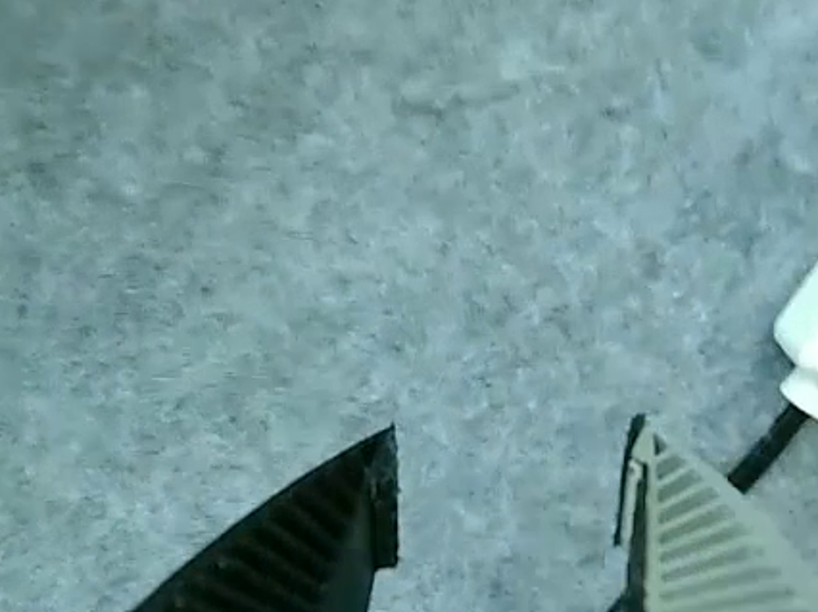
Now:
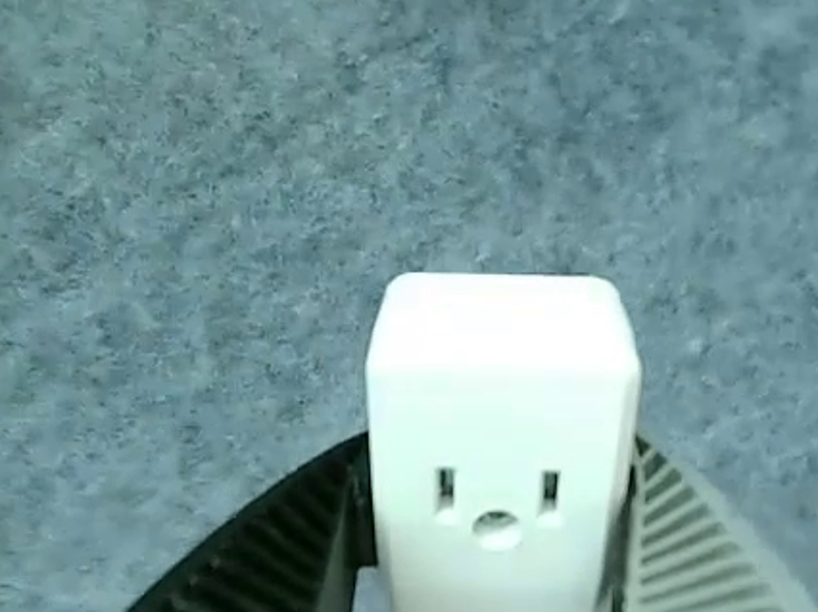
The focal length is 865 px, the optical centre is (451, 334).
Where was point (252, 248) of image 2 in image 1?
[550, 426]
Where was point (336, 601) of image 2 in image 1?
on the gripper
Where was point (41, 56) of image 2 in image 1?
[329, 278]
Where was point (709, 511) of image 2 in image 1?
on the gripper
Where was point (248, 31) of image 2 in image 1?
[538, 230]
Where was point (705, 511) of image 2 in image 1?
on the gripper
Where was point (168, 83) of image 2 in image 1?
[459, 287]
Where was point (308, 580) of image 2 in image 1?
on the gripper
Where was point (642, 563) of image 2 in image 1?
on the gripper
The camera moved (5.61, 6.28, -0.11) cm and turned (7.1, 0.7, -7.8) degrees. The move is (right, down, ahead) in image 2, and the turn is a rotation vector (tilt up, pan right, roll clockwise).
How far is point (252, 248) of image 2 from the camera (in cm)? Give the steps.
In image 1: (550, 426)
Lens distortion: small
With the camera's turn undone = (550, 426) rotated by (-7.1, -0.7, 7.8) degrees = (520, 548)
Parallax in y = 548 - 248 = 300 px
Pixels from centre = 548 - 334 = 214 px
Depth = (focal length · move down - pixels from centre · move ahead) / parallax = (865 · 6.28 - 214 · (-0.11)) / 300 = (5432.2 - (-23.54)) / 300 = 5455.74 / 300 = 18.2 cm
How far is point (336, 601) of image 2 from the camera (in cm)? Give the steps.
In image 1: it moves with the camera, so can't triangulate
Depth ≈ 10.3 cm
